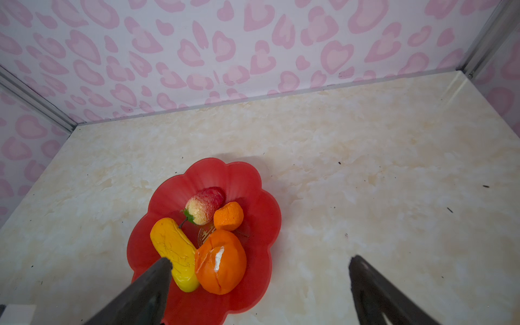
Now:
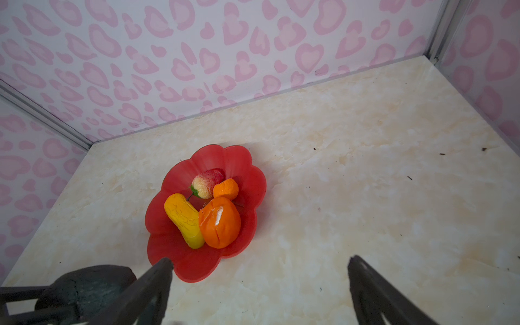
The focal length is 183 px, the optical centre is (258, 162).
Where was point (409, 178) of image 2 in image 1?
[450, 210]
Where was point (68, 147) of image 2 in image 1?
[48, 126]
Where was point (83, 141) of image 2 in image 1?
[65, 121]
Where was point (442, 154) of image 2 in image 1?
[486, 187]
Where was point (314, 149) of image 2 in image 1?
[339, 163]
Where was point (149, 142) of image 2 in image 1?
[145, 132]
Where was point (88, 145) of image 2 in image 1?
[72, 126]
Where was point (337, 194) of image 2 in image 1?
[367, 220]
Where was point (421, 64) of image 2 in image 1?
[457, 80]
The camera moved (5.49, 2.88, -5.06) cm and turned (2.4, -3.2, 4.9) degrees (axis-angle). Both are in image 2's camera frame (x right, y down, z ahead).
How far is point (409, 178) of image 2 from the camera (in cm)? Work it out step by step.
In image 1: (450, 210)
Lens distortion: small
With the camera's turn undone = (450, 210) rotated by (-2.4, 3.2, -4.9) degrees = (479, 203)
Shift in x = 479 - 409 = 70 px
Pixels from centre = 479 - 258 = 221 px
Depth = (focal length * move right - pixels from centre * move ahead) / shift = (183 * 5.49 - 221 * (-5.06)) / 70 = (1004.67 - (-1118.26)) / 70 = 2122.93 / 70 = 30.3 cm
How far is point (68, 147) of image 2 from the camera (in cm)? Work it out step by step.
In image 1: (48, 126)
Lens distortion: small
With the camera's turn undone = (48, 126) rotated by (-2.4, 3.2, -4.9) degrees = (69, 152)
Shift in y = 152 - 147 = 5 px, too small to triangulate
Depth: about 71.2 cm
